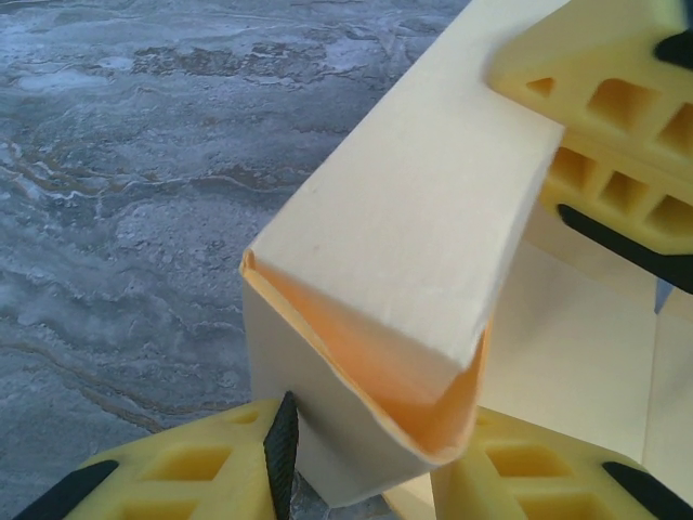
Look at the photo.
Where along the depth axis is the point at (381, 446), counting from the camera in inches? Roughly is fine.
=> The point at (381, 446) sits 3in from the camera.
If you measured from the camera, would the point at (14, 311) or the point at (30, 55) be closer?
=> When the point at (14, 311) and the point at (30, 55) are compared by distance to the camera, the closer is the point at (14, 311).
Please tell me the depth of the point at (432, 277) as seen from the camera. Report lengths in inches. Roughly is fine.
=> The scene depth at the point at (432, 277) is 3in.
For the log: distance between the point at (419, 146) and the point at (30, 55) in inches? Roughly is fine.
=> The straight-line distance between the point at (419, 146) and the point at (30, 55) is 9in.
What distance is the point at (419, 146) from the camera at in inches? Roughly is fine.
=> The z-distance from the camera to the point at (419, 146) is 3in.
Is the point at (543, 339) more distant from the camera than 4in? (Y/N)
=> Y
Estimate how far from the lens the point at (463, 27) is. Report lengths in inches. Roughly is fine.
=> The point at (463, 27) is at a depth of 4in.
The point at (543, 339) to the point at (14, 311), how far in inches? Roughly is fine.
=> The vector from the point at (543, 339) to the point at (14, 311) has a length of 8in.
